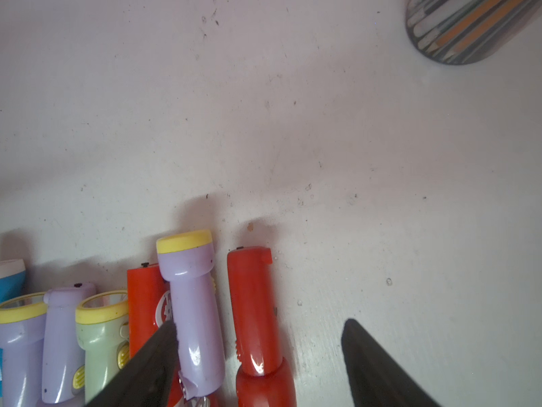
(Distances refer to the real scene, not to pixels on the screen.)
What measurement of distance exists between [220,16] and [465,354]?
361 millimetres

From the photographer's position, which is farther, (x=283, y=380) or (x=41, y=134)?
(x=41, y=134)

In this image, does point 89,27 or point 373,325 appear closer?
point 373,325

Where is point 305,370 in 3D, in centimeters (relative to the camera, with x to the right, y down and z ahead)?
(3.0, 13.7, 20.2)

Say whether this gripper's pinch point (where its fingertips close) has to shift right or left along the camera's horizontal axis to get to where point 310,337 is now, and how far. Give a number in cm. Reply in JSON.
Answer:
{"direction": "right", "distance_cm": 3.8}

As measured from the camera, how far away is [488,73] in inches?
8.08

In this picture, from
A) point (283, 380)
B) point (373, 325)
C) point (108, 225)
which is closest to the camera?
point (283, 380)

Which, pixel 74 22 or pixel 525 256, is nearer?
pixel 525 256

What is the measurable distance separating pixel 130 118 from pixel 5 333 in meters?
0.210

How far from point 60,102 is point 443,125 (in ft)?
1.270

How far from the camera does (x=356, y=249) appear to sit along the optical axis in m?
0.204

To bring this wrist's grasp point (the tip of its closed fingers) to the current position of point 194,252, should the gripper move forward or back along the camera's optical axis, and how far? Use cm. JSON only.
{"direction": "forward", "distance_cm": 8.2}

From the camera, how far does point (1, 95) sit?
24.9 centimetres

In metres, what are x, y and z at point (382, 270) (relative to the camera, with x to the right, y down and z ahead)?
(0.095, 0.054, 0.201)

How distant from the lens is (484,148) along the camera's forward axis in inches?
7.93

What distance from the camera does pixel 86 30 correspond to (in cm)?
24.4

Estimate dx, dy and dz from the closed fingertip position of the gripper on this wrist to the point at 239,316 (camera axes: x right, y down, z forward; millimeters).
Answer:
(-21, 33, 83)

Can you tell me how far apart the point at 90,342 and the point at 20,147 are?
222 millimetres

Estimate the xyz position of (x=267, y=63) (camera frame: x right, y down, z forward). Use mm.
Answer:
(-4, -128, 223)

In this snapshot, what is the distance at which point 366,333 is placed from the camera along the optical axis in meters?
0.089

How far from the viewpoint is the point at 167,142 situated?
226mm

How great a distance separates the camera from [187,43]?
9.13 inches

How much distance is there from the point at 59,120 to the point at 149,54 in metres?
0.121

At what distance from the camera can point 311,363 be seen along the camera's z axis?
20.1 centimetres

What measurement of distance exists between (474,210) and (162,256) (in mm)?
259

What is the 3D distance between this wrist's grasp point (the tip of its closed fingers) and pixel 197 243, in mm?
102

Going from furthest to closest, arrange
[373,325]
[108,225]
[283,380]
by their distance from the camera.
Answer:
1. [108,225]
2. [373,325]
3. [283,380]
